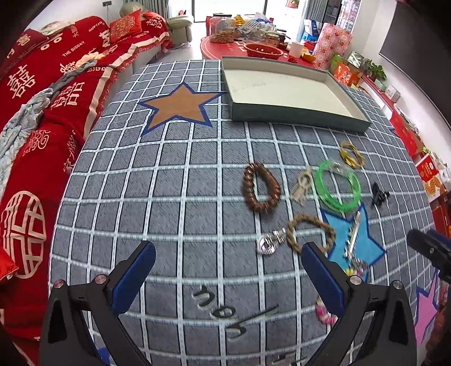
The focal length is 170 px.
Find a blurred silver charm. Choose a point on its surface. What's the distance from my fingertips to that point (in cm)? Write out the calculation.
Where the fingertips would meet: at (227, 237), depth ≈ 13.1 cm
Blurred silver charm: at (268, 243), depth ≈ 16.6 cm
Ahead = object depth − fingertip depth = 16.6 − 13.1 = 3.5 cm
Right of the fingertips ≈ 4.1 cm
Down from the fingertips ≈ 1.7 cm
Distance = √(ahead² + right² + down²) = √(3.5² + 4.1² + 1.7²) = 5.7 cm
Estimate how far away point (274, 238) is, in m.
0.170
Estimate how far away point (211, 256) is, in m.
0.159
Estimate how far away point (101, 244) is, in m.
0.154
